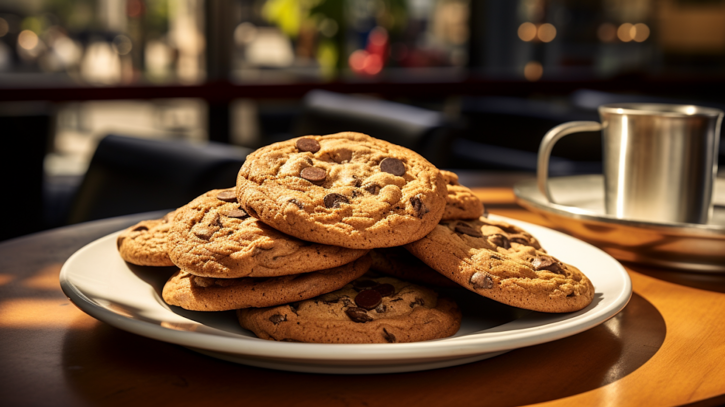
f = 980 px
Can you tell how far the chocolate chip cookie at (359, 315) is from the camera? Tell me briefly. Depth: 0.441m.
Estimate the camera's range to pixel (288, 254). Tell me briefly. Maybe 0.438m.
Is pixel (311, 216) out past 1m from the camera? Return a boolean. false
